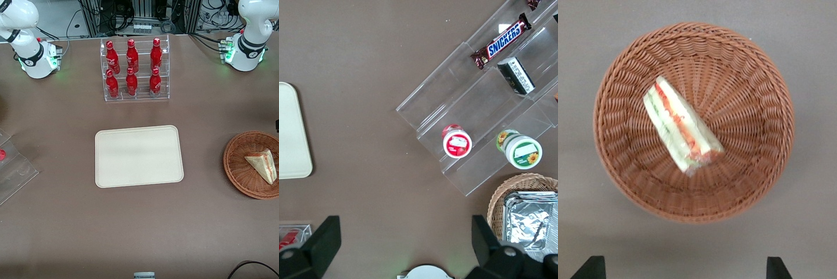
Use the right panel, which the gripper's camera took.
1. Please work out how wide the sandwich seen at (682,125) is. [centimetres]
5.8 centimetres
2. depth from camera for the sandwich seen at (682,125)
[centimetres]
35.0 centimetres
